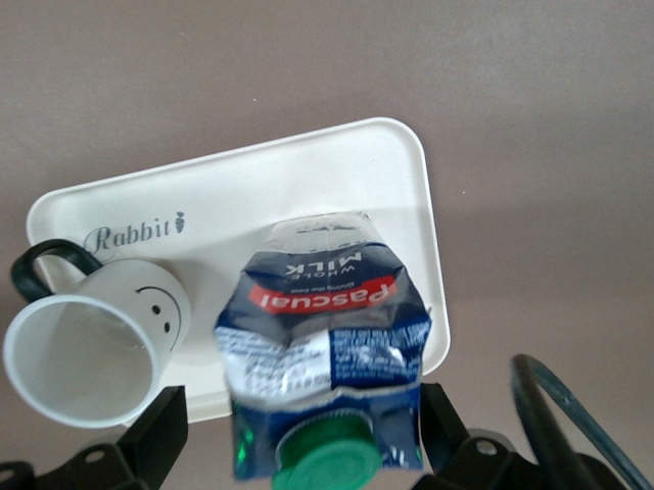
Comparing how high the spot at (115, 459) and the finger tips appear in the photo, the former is lower.
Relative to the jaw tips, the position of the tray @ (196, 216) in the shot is higher.
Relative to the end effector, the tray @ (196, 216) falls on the left.
